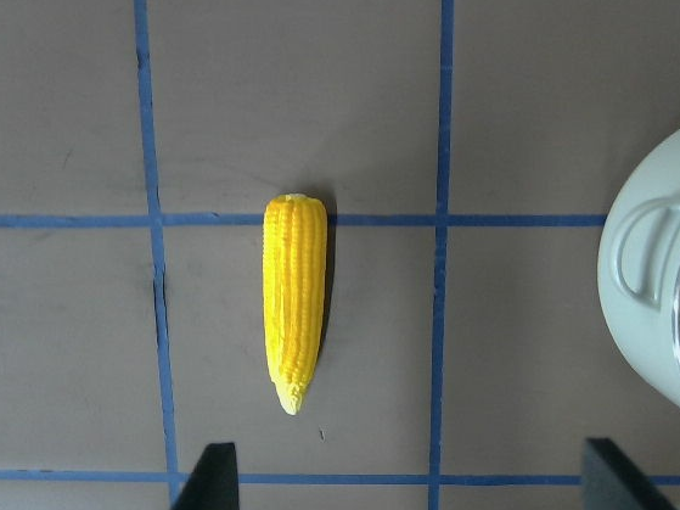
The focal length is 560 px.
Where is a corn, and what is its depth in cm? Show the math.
Pixel: (293, 220)
Edge pixels: (294, 195), (294, 414)
Apparent size = 414 − 195 = 219 px
Physical size ≈ 18.2 cm
Distance from the camera = focal length × physical size / apparent size = 560 × 18.2 / 219 = 46.5 cm
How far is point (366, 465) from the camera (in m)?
0.516
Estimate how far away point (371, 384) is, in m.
0.500
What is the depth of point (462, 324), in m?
0.488
